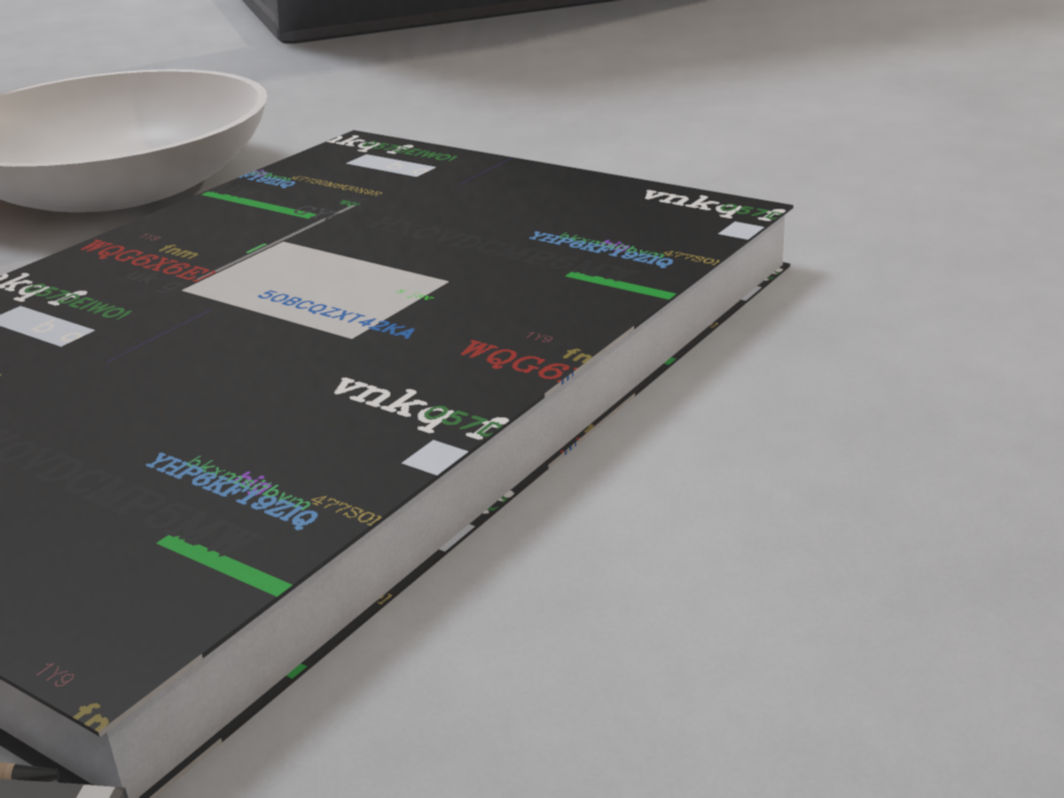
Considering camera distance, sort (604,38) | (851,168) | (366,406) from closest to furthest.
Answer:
(366,406), (851,168), (604,38)

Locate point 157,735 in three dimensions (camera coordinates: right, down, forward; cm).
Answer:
(-5.7, 5.1, 19.0)

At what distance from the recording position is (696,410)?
0.938 ft

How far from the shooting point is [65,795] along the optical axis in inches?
5.97

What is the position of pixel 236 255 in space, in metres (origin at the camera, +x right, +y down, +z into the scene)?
(-0.078, -0.038, 0.332)

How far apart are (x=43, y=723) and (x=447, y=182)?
220 millimetres

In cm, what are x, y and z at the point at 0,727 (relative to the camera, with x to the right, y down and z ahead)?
(-8.6, 5.3, 20.5)

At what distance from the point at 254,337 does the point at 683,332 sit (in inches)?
4.05

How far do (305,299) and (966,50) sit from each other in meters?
0.37

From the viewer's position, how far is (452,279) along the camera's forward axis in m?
0.31

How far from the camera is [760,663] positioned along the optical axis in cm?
21.1

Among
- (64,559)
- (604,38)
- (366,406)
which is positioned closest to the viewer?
(64,559)

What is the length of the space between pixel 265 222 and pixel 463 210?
5.6 cm

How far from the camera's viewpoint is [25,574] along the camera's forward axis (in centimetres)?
21.2

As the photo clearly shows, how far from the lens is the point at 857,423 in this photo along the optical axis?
0.28m

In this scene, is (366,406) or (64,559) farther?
(366,406)

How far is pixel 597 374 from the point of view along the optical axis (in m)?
0.28

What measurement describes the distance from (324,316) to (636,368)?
7.4 centimetres

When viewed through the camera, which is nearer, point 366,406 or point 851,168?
point 366,406

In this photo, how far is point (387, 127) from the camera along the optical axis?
490 millimetres

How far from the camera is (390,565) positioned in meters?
0.23

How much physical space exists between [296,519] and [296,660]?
25 millimetres
